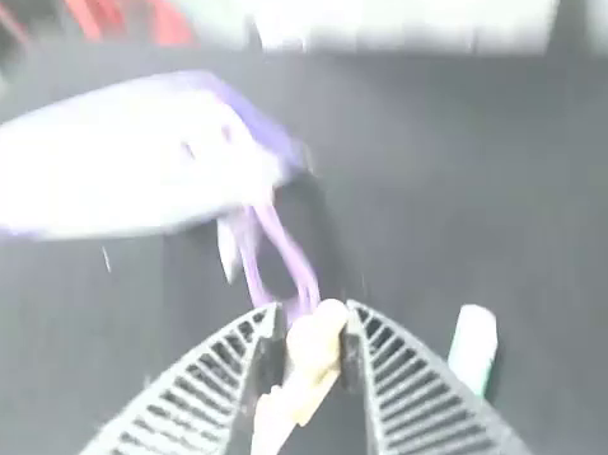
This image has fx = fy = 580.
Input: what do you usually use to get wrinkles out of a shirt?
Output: an iron
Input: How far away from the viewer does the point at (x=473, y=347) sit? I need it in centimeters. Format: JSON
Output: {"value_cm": 31.3}
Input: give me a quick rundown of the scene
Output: Blurry view over a dark grey surface, with two ribbed gripper fingers coming in from the bottom. A white and purple pouch-like item with a purple loop is at the left, and a pale stick-like object is at the lower right. Some blurry white and red things sit along the top edge.
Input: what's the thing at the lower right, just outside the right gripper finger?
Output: a pale, rounded stick-like object
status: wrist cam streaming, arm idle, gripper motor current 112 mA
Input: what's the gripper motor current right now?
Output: The gripper motor current is 112 mA.
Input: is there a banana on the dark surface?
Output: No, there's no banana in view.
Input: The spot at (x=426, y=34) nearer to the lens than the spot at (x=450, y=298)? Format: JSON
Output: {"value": false}
